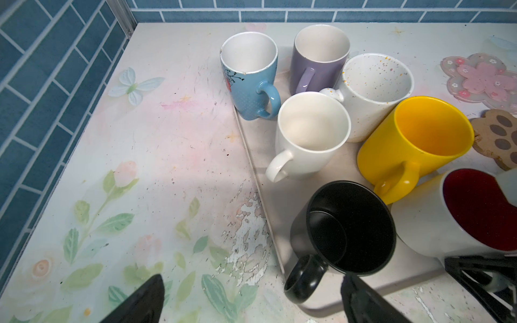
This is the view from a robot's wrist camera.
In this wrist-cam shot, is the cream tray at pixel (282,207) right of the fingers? Yes
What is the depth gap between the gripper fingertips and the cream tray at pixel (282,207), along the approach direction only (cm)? 16.2 cm
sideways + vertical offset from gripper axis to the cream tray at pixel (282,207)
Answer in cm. Right by 4.6 cm and down by 8.2 cm
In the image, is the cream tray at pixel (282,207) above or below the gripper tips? Above
